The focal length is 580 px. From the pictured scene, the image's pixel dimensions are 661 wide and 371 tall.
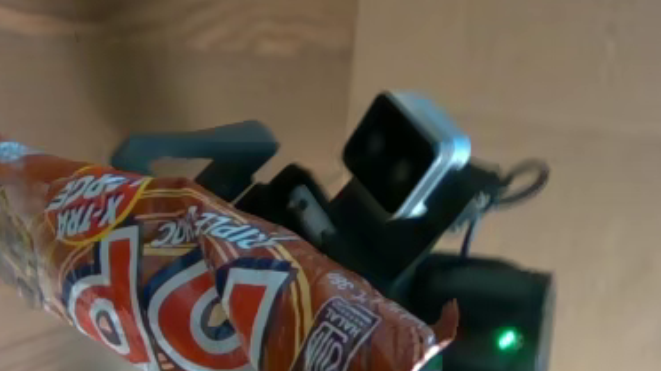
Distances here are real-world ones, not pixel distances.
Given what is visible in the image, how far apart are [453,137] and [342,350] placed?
171mm

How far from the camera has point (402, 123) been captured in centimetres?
23.4

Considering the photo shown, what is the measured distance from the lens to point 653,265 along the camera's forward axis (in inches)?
30.14

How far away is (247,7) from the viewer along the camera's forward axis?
64.7cm

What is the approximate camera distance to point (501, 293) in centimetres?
28.7

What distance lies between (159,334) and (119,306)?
1.1cm

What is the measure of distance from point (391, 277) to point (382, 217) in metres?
0.030

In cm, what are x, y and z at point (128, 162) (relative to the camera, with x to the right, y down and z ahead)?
(-8.1, -0.9, 22.8)

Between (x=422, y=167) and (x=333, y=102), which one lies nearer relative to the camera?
(x=422, y=167)

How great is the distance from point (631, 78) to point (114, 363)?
702 millimetres

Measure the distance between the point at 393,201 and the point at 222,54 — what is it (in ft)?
1.431

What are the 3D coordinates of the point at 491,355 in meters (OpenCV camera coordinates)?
(0.079, 0.084, 0.288)

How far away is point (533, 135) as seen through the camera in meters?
0.815

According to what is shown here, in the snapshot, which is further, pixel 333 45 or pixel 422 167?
pixel 333 45

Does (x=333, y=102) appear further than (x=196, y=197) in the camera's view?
Yes

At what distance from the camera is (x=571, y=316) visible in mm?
823

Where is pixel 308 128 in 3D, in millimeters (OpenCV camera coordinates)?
(-33, -80, 821)

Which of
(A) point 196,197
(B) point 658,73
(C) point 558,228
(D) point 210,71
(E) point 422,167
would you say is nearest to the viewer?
(A) point 196,197

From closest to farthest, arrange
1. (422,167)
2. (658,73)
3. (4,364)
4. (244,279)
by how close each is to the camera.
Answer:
(244,279), (422,167), (4,364), (658,73)

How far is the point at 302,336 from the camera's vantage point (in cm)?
7.4

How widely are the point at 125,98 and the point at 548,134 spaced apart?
56.6 centimetres

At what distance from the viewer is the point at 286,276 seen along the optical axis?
0.082 meters

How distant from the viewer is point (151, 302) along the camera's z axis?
0.093 meters
